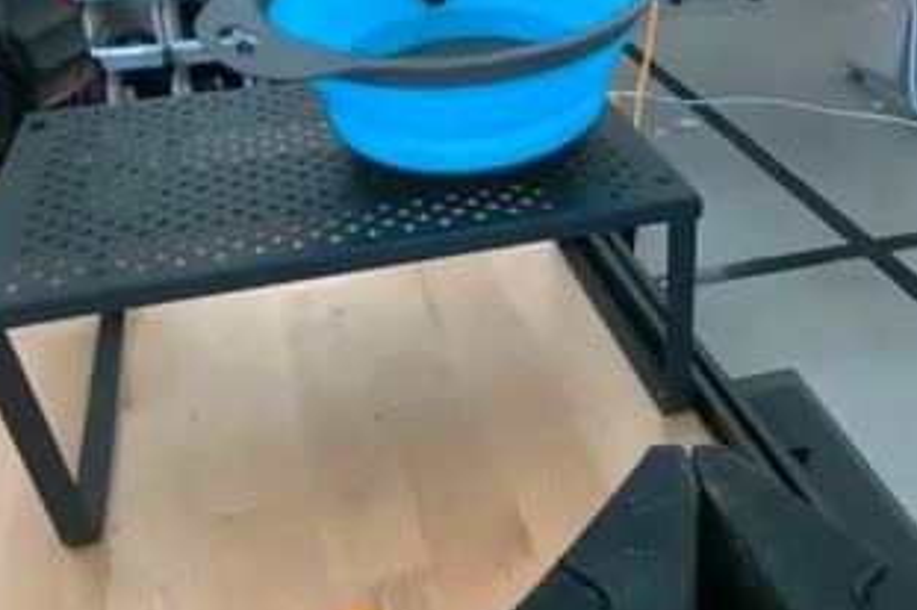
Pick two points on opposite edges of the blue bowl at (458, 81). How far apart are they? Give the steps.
Physical size ≈ 18.7 cm
Opposite edges: (201, 33), (626, 33)
Size in pixels = 626 − 201 = 425 px
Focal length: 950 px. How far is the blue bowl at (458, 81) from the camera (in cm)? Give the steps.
Depth = focal length × physical size ÷ size in pixels = 950 × 18.7 ÷ 425 = 41.8 cm
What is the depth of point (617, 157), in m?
0.49
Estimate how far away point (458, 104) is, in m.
0.42
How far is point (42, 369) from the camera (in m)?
0.56
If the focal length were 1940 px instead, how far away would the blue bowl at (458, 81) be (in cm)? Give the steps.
Depth = focal length × physical size ÷ size in pixels = 1940 × 18.7 ÷ 425 = 85.4 cm
